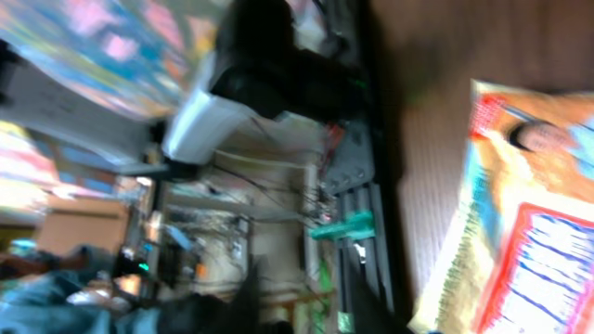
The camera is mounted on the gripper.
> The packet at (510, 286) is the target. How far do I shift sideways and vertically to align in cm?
right: 13, down: 7
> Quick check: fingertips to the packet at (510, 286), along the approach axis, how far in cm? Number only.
6
